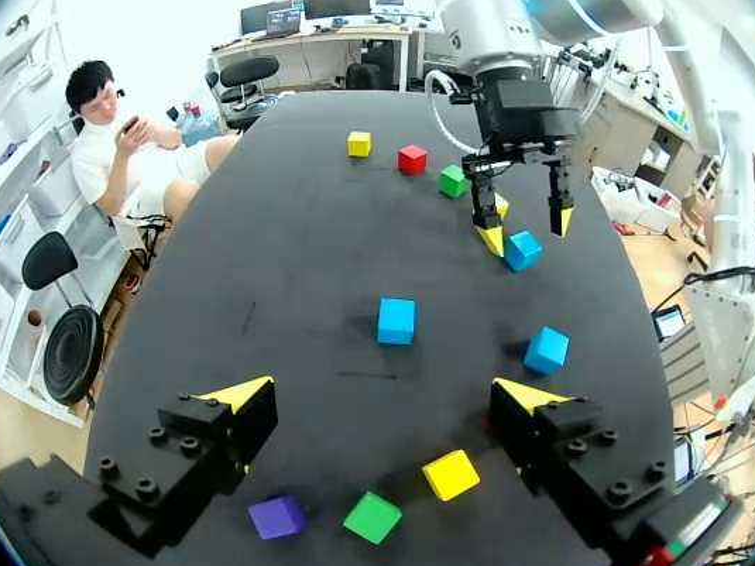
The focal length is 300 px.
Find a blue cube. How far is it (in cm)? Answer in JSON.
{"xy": [398, 311], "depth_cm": 25.6}
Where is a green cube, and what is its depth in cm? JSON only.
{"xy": [373, 518], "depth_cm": 15.5}
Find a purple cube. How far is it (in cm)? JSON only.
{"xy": [278, 518], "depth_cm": 14.9}
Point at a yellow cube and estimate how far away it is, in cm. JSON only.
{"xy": [450, 473], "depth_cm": 17.5}
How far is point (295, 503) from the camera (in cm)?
17.7
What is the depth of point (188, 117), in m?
1.477
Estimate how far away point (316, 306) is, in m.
0.291
